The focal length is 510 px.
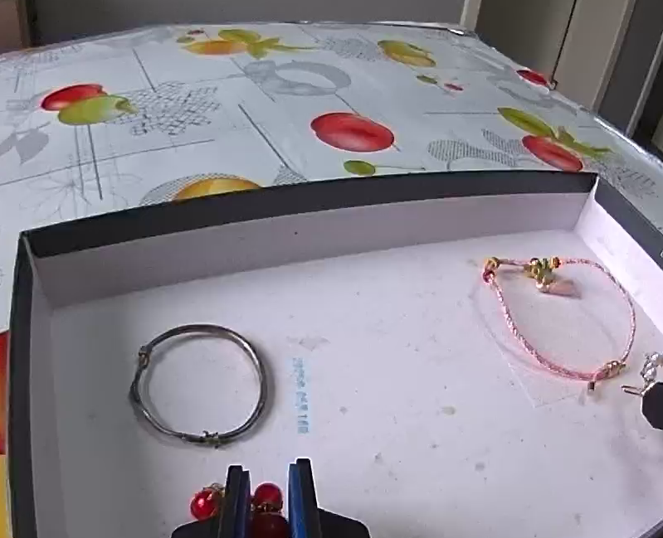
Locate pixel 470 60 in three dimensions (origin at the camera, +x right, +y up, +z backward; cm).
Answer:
(16.3, 24.6, -54.7)

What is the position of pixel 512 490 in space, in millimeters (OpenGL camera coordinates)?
(64, -73, -155)

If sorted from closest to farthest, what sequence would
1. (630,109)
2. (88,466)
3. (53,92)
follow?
(88,466)
(53,92)
(630,109)

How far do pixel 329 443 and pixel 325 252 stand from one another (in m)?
0.09

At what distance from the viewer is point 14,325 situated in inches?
5.17

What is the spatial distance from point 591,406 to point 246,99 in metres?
0.30

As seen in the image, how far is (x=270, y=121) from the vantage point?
0.34 metres

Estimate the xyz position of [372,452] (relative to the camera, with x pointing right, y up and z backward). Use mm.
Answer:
(14, -59, -159)

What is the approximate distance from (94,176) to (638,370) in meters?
0.30

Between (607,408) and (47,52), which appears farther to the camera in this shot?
(47,52)

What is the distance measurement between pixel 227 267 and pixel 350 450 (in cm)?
9.3

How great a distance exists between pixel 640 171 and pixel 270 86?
13.03 inches

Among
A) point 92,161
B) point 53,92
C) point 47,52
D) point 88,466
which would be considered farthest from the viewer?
point 47,52

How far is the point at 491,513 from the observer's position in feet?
0.48

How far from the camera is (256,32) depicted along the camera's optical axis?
50.4 cm

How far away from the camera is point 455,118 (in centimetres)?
38.9

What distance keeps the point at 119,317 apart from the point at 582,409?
0.622 feet

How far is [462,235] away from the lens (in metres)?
0.26

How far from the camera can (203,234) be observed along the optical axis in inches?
7.70

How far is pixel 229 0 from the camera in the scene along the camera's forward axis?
1.24 m

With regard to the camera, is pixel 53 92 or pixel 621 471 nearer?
pixel 621 471

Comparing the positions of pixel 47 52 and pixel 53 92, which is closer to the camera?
pixel 53 92

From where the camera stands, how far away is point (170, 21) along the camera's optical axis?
1.21 metres
